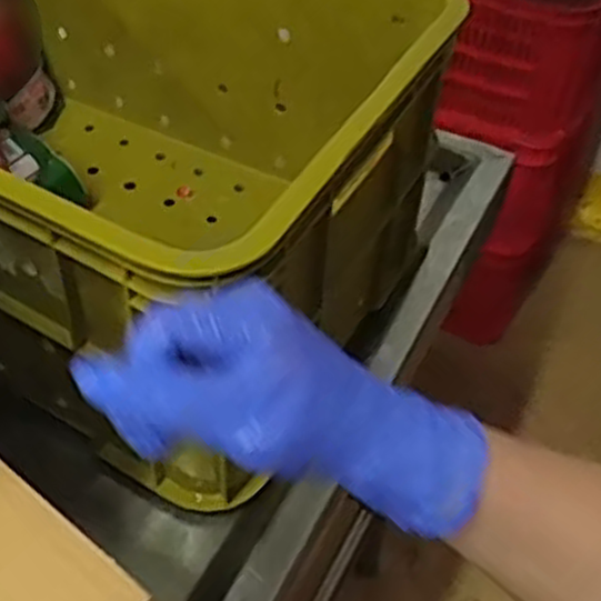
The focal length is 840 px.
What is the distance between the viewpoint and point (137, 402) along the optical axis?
28.3 cm

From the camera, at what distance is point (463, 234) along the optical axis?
77.0 cm

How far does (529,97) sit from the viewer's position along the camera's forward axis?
1.358m

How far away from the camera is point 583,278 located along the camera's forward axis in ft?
6.241

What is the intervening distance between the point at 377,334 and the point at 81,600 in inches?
17.69

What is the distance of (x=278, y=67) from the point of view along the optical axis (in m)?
0.724

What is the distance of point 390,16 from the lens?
0.641 meters

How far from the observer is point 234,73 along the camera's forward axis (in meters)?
0.753

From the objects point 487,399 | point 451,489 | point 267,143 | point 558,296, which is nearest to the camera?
point 451,489

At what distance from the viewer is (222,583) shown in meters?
0.565

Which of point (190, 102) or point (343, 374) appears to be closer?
point (343, 374)

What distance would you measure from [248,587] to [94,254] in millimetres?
246

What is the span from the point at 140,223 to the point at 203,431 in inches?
20.67

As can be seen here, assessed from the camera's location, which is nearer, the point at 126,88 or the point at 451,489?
the point at 451,489

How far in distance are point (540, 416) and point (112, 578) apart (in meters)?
1.370

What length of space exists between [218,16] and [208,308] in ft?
1.611

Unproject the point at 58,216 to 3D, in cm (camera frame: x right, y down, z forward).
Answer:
(-12.8, -4.4, 43.3)

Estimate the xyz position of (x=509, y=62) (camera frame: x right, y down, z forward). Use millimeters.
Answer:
(320, -367, 1309)

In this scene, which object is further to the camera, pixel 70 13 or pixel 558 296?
pixel 558 296

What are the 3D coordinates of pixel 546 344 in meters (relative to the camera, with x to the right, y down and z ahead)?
(0.469, 0.082, 1.693)

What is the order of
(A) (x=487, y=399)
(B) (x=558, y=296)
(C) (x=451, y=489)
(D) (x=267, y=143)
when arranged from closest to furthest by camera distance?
1. (C) (x=451, y=489)
2. (D) (x=267, y=143)
3. (A) (x=487, y=399)
4. (B) (x=558, y=296)

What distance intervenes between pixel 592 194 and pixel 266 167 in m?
1.343

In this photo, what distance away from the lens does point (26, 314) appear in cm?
54.0
